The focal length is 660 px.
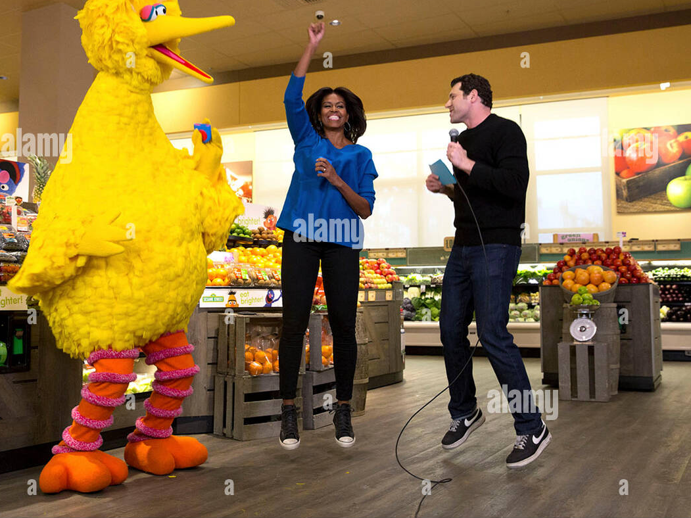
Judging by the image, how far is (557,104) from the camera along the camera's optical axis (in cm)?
902

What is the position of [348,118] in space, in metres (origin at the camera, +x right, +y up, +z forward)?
(0.01, 0.67, 3.16)

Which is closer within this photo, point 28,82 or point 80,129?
point 80,129

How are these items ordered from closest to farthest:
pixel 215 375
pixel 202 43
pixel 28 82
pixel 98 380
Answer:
1. pixel 98 380
2. pixel 215 375
3. pixel 28 82
4. pixel 202 43

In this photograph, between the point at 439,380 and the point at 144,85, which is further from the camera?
the point at 439,380

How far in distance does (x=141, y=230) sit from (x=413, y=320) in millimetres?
7110

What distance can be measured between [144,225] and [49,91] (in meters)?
6.05

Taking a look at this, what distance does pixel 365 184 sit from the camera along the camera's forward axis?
3068mm

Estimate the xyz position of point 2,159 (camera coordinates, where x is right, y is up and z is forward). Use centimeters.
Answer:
(-170, 49, 324)

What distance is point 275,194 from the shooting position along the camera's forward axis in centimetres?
1042

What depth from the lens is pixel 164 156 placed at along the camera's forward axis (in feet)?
8.38

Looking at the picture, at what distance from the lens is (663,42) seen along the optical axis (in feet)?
26.5

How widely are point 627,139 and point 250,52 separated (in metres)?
5.29

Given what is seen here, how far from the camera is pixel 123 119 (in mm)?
2418

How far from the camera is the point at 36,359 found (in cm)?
287

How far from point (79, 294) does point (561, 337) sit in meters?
4.31

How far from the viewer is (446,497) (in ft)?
7.58

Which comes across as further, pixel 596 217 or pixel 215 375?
pixel 596 217

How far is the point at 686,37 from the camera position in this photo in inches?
314

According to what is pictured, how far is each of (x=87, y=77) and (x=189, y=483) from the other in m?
6.65

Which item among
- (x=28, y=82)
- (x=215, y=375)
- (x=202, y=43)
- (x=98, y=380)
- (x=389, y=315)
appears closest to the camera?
(x=98, y=380)

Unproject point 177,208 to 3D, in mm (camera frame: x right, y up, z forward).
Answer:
(-627, 188, 2468)

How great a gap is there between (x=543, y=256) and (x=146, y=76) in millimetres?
7194
